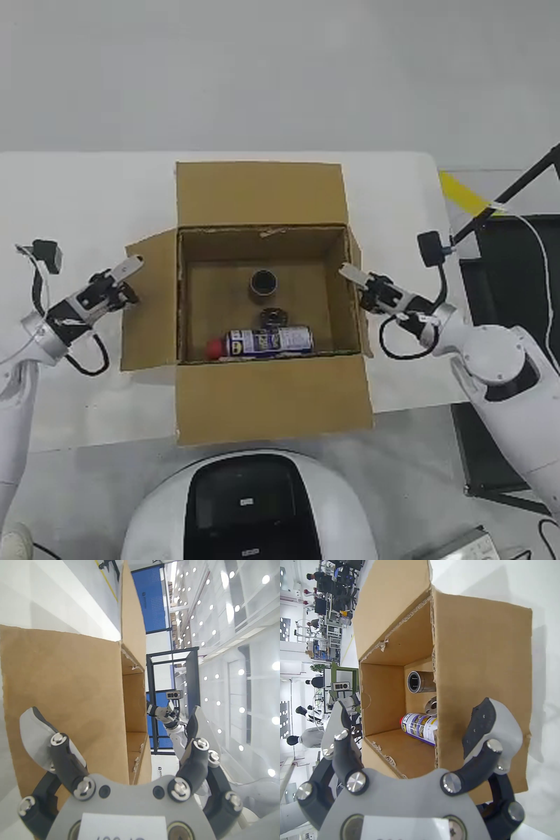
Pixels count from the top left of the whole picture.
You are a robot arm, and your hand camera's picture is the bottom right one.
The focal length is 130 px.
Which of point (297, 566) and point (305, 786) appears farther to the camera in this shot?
point (297, 566)

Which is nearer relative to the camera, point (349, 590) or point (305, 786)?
point (305, 786)

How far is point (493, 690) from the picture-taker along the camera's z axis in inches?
5.13

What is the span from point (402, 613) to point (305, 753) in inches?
271.24

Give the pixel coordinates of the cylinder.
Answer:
[418, 682]

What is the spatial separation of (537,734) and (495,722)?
0.587ft

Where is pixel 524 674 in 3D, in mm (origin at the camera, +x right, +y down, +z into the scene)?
(113, -27, 138)

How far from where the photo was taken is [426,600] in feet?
0.436

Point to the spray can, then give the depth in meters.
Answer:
[420,725], 0.293 meters

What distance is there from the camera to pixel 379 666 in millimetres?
384

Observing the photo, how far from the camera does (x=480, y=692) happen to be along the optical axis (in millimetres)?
128

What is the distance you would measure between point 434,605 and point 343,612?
195.54 inches

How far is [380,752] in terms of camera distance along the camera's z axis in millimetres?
271

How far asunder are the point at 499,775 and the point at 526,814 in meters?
0.238

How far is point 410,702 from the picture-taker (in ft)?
1.403

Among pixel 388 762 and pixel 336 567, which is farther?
pixel 336 567

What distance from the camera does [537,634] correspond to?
0.179m

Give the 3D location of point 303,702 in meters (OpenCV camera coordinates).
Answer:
(-5.021, 0.124, 4.925)

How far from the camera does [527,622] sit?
133 millimetres
